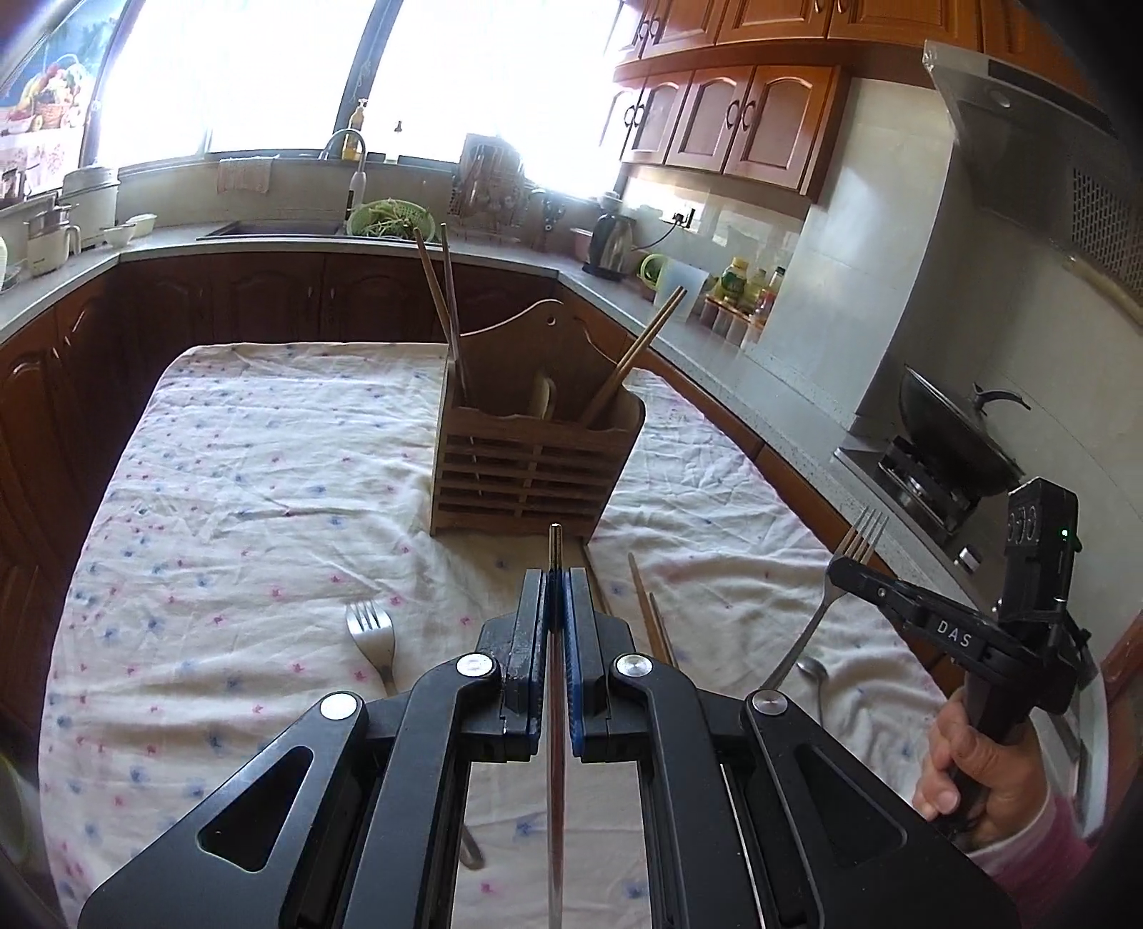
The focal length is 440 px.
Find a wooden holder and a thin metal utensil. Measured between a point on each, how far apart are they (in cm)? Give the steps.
Wooden holder: at (509, 472), depth ≈ 32.6 cm
Thin metal utensil: at (371, 627), depth ≈ 25.1 cm
Gap in the image plane ≈ 12.8 cm
Depth gap = 32.6 - 25.1 = 7.5 cm
Total distance = √(gap in the image plane² + depth gap²) = √(12.8² + 7.5²) = 14.8 cm
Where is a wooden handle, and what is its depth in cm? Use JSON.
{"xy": [656, 324], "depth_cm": 35.0}
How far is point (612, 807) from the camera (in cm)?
20.1
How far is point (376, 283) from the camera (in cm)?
113.3
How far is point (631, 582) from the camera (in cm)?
36.5
